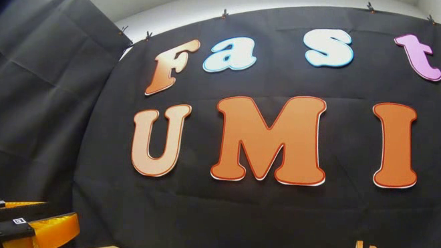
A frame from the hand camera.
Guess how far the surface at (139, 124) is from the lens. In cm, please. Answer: roughly 86.2 cm
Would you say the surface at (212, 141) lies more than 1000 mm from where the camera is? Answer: no
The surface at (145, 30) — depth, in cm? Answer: roughly 143.4 cm
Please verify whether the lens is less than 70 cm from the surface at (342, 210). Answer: yes
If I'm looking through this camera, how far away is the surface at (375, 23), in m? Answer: roughly 0.632 m
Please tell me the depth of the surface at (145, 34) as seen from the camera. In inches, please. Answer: roughly 55.5 in
